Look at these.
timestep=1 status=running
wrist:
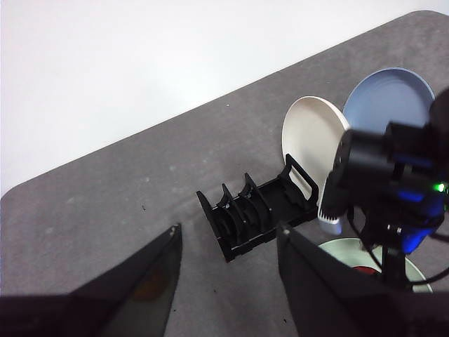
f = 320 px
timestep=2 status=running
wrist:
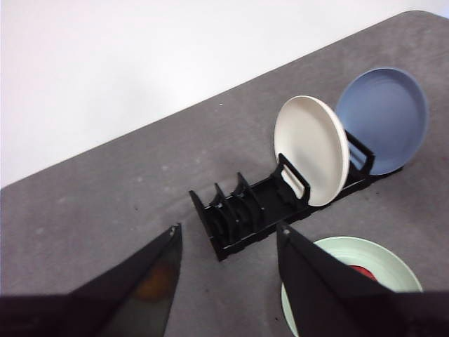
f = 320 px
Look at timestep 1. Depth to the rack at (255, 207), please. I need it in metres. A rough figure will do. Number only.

0.61

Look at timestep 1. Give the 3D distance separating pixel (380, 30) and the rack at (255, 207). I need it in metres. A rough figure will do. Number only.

0.76

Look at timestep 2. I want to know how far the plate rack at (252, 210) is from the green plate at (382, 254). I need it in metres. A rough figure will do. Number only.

0.23

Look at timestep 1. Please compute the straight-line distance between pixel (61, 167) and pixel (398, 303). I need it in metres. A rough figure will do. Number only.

0.94

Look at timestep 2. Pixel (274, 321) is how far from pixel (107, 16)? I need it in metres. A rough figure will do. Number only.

0.69

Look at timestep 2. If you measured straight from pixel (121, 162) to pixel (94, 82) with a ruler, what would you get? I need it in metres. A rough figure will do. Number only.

0.20

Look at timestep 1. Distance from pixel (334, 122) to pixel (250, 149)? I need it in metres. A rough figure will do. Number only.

0.28

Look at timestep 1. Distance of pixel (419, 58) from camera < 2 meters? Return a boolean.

True

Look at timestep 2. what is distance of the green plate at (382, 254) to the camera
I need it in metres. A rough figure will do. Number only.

0.51

